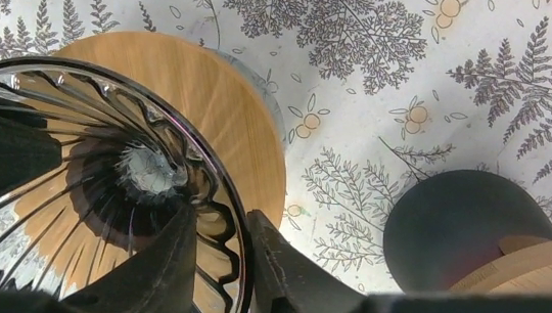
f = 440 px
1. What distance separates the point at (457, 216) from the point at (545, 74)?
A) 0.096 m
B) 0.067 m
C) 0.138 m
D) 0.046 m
A
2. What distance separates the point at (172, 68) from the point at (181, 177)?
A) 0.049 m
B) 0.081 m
A
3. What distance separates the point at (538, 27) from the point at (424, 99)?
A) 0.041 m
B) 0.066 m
B
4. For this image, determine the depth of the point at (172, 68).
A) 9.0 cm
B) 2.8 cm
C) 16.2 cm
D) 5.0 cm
C
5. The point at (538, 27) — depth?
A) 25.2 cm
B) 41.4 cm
A
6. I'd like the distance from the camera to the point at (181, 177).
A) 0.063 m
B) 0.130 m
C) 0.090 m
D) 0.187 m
D
